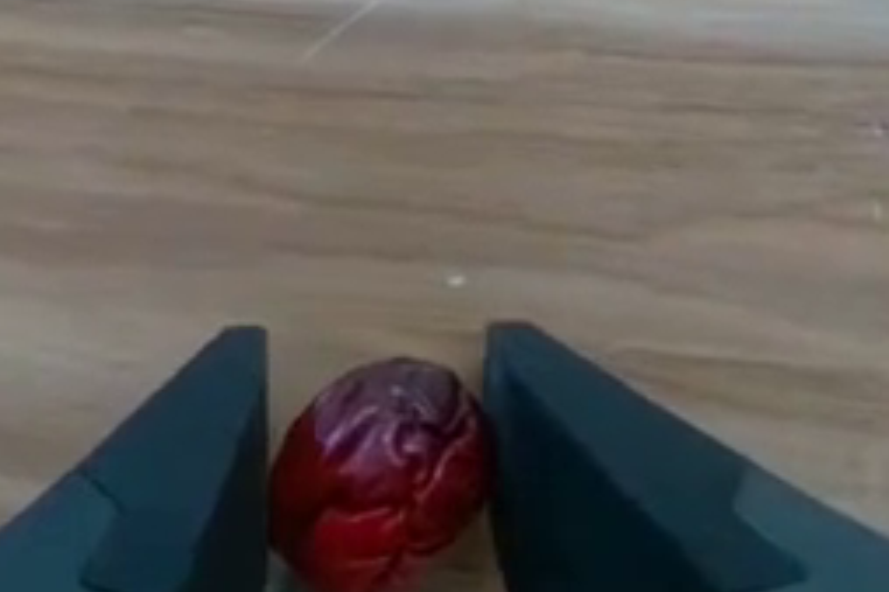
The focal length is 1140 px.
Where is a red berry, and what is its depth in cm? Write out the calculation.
Pixel: (379, 485)
Opposite edges: (284, 558), (467, 394)
Apparent span = sqrt((467 - 284)^2 + (558 - 394)^2) = 246 px
True span: about 2.1 cm
Depth = focal length * true span / apparent span = 1140 * 2.1 / 246 = 9.7 cm
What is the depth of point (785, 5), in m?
0.113
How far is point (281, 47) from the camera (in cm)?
11.6
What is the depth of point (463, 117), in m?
0.114
